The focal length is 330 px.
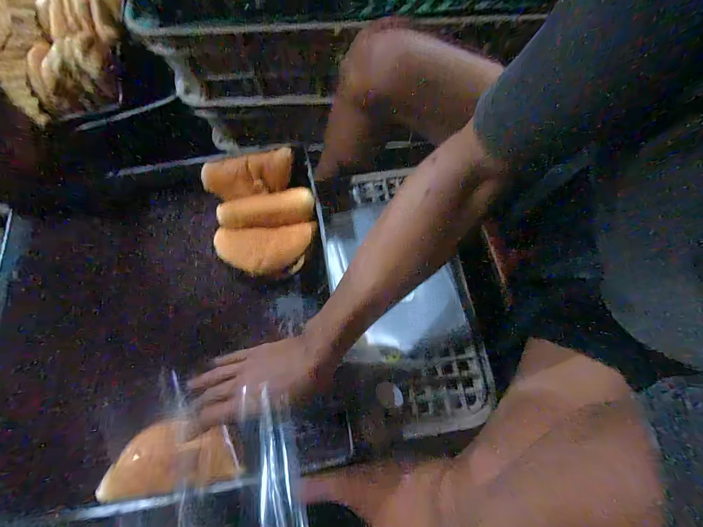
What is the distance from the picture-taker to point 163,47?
470 millimetres

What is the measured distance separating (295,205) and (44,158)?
1.380 ft

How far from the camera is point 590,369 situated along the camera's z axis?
0.320 meters

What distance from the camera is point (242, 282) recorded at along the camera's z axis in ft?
1.616

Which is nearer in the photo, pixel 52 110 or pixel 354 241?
pixel 354 241

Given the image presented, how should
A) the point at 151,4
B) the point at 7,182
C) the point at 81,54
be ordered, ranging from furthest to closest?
the point at 81,54 → the point at 7,182 → the point at 151,4

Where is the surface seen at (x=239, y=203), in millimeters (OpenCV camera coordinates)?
(-165, -88, 486)

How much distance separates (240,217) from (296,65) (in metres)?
0.249

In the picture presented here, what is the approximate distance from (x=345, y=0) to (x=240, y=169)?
26.7 cm

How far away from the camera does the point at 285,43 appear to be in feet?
1.525

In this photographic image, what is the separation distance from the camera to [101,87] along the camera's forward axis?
61.7 cm

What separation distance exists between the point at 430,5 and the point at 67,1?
68.9 centimetres

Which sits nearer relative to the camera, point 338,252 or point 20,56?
point 338,252

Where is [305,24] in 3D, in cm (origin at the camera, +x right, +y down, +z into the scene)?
(-6.1, -31.9, 43.8)

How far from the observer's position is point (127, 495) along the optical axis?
367 millimetres

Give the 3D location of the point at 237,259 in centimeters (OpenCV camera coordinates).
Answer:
(-16.6, -0.6, 48.1)

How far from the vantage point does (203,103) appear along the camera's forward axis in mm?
568

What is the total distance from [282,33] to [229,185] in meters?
0.225

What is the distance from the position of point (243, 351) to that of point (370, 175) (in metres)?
0.354

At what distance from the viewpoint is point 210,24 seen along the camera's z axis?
44.3 centimetres

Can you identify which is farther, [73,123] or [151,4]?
[73,123]

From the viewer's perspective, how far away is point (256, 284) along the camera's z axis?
0.496 m

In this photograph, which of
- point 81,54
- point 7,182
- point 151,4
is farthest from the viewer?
point 81,54
